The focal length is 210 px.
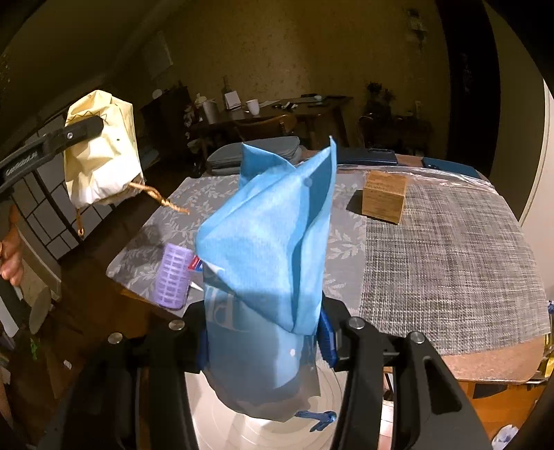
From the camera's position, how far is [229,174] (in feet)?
1.560

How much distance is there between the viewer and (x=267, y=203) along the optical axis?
80mm

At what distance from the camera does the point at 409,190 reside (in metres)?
0.293

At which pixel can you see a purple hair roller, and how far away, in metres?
[172, 280], 0.217 metres

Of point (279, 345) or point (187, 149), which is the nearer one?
point (279, 345)

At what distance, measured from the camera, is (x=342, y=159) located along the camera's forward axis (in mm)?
389

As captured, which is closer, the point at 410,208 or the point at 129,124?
the point at 129,124

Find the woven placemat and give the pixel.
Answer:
(457, 262)

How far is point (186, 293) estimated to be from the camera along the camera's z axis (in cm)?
23.2

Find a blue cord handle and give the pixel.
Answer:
(320, 416)

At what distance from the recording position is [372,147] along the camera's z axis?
146.1 centimetres

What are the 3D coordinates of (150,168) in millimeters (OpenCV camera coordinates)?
(-1889, -1051, 3010)

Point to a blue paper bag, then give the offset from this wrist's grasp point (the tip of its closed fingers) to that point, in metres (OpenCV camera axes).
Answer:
(273, 249), offset (0.002, -0.030, -0.051)

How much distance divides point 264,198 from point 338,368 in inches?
2.84

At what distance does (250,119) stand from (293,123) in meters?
0.338

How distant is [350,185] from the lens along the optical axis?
33.9cm

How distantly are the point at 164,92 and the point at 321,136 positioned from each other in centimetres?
234.0

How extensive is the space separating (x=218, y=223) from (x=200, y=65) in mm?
2862

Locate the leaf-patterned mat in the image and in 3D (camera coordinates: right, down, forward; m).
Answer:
(343, 243), at (0.096, 0.013, 0.253)

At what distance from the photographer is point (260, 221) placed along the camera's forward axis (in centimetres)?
7.9

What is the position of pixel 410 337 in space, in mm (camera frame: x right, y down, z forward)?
(58, 42, 63)

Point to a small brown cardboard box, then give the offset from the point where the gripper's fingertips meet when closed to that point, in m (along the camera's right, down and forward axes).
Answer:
(384, 197), offset (0.149, -0.081, 0.111)
